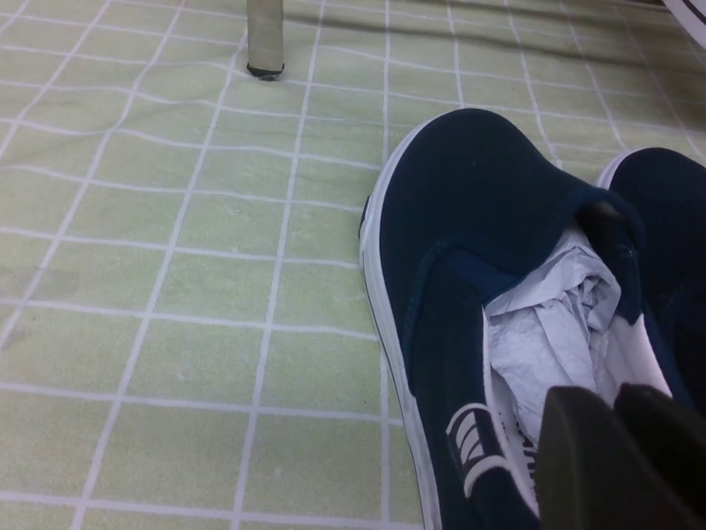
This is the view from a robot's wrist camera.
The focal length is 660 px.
1. Estimate how far from the lens the navy shoes @ (498, 243) is. (in centimeters) Just the number.
22.1
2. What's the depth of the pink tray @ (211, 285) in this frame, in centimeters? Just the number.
Can't see any pink tray
